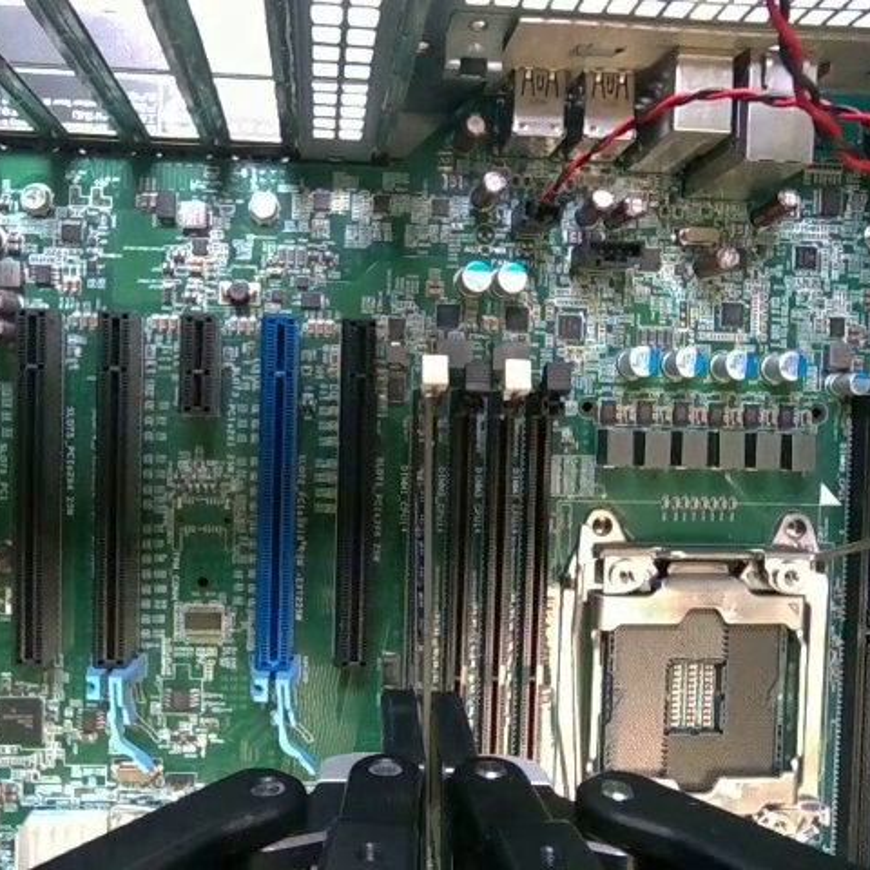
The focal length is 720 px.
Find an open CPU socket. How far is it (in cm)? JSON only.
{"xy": [695, 669], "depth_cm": 19.6}
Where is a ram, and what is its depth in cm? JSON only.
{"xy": [426, 546], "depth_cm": 18.9}
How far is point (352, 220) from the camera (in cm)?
18.9
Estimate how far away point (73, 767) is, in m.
0.188
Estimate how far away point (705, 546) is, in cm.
19.5
